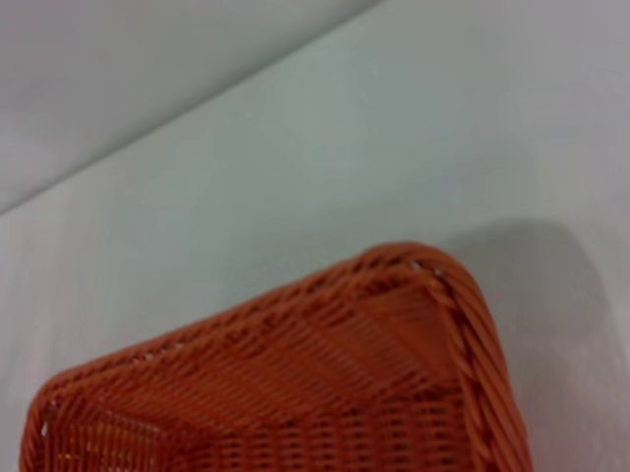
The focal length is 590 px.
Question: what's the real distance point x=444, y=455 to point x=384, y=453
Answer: 3.1cm

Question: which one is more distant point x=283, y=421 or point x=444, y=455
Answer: point x=283, y=421

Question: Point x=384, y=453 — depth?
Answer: 28.3cm

